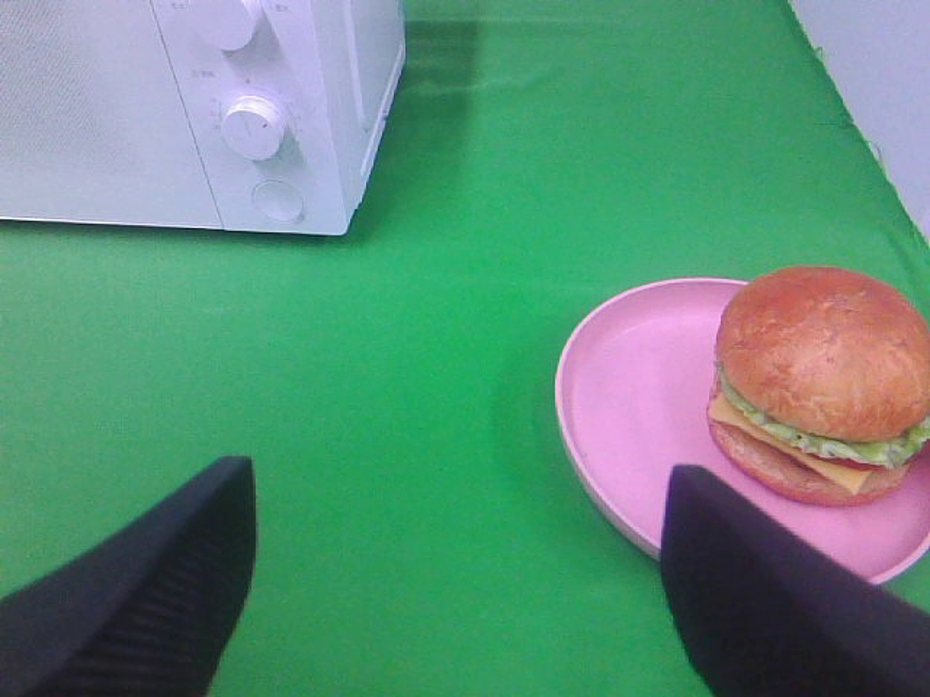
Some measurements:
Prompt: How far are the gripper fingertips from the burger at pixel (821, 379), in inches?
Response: about 11.0 inches

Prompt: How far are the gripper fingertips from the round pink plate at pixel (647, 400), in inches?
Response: about 13.2 inches

